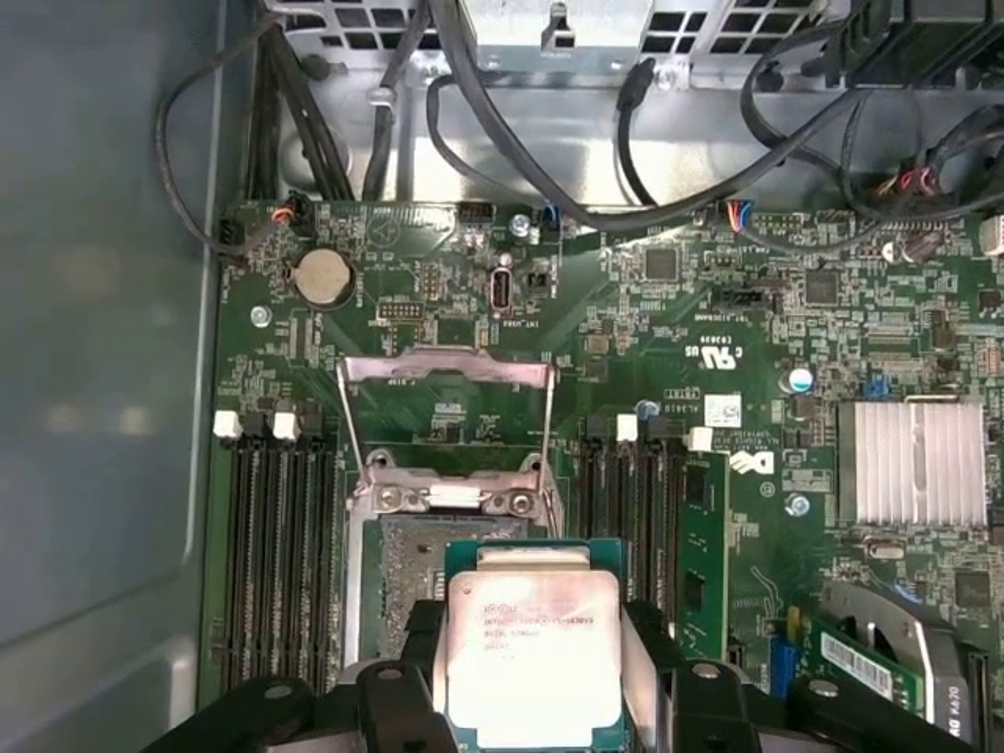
Operator: will need to grip the silver heatsink at (912, 455), how wide is it
No need to be exact. Spell it out.
Robot: forty-six millimetres
